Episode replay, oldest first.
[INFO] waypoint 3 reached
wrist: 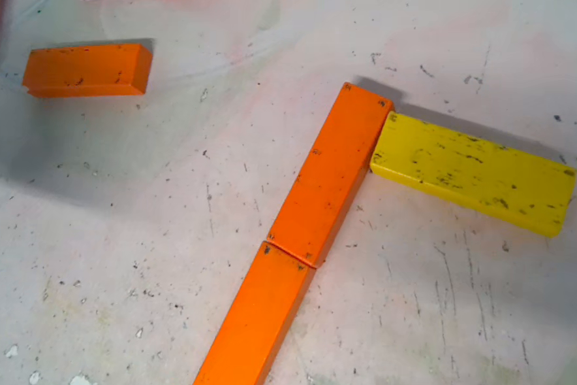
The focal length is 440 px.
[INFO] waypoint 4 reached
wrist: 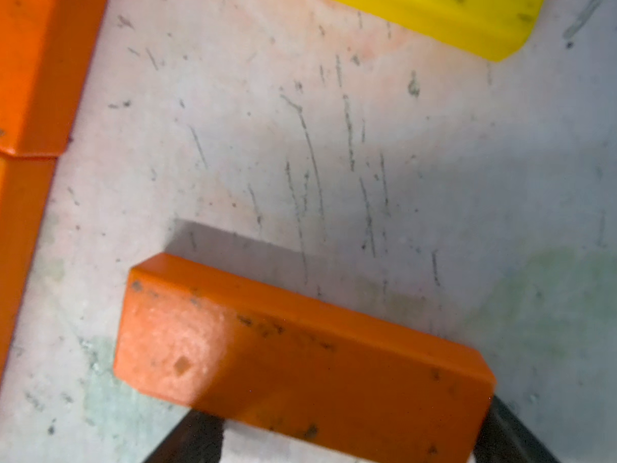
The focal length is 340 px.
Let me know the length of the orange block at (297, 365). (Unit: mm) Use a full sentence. Measured along its longest side, the orange block at (297, 365) is about 86mm.
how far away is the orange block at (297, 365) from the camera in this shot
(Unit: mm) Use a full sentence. The orange block at (297, 365) has a depth from the camera of 78mm.
